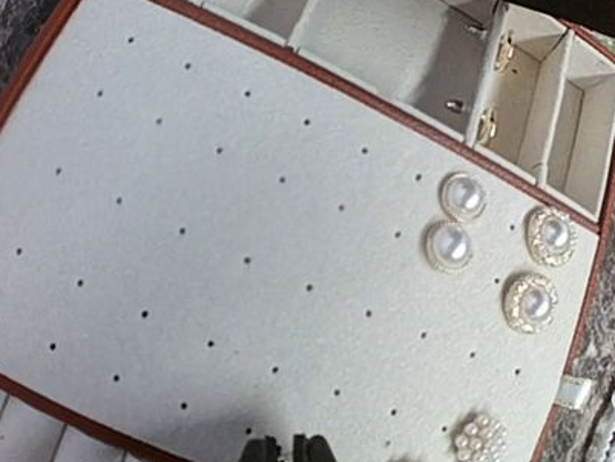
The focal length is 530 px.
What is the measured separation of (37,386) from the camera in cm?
9.2

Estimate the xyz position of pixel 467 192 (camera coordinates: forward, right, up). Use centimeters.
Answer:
(12.1, 3.8, 0.9)

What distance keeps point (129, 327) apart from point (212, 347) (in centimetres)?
1.7

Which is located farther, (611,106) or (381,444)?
(611,106)

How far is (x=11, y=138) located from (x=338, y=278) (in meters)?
0.075

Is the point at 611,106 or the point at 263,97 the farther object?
the point at 611,106

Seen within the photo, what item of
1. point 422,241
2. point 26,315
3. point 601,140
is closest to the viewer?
point 26,315

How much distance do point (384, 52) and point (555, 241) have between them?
0.229 ft

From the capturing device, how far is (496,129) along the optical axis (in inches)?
5.67

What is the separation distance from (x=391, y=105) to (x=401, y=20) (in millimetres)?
42

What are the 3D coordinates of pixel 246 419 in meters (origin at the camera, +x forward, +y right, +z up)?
(0.103, -0.012, -0.039)

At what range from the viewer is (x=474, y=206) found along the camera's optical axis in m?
0.121

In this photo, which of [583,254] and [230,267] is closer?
[230,267]

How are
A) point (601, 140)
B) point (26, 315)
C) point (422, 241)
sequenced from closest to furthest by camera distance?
point (26, 315)
point (422, 241)
point (601, 140)

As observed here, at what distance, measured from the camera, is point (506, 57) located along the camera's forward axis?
14.2 centimetres

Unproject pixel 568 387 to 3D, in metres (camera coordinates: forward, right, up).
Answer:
(0.122, 0.068, -0.042)

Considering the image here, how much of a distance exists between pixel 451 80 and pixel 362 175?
5.2 cm

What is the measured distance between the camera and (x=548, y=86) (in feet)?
0.475

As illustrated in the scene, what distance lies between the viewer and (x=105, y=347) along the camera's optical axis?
97 mm

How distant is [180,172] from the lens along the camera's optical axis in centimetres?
10.6

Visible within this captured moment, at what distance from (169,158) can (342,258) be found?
4.2 cm

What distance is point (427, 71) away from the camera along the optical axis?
14.4 centimetres

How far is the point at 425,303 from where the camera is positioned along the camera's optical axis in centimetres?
11.6
